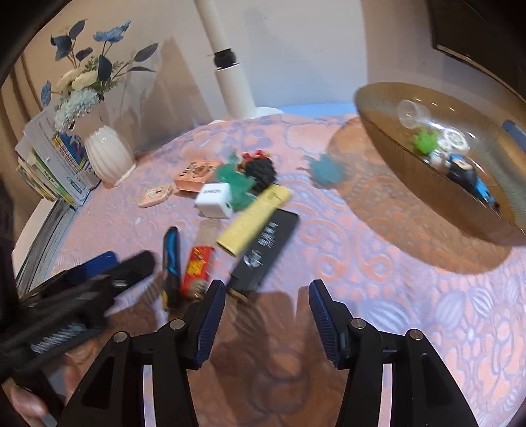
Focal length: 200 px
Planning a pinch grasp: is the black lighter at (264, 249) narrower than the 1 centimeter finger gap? No
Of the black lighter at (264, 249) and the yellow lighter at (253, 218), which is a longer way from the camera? yellow lighter
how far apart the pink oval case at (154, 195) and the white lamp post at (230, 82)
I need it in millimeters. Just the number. 204
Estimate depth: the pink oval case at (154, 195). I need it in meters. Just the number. 0.237
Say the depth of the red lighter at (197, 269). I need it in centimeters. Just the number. 15.2
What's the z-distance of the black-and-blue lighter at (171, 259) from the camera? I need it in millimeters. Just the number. 157
